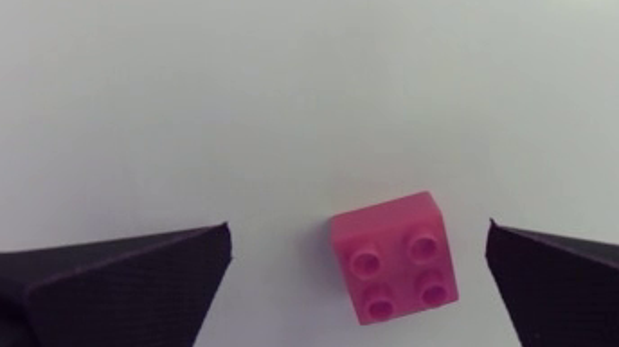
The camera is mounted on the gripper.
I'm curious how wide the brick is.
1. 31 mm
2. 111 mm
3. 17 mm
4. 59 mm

1

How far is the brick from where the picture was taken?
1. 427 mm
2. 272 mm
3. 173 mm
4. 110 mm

4

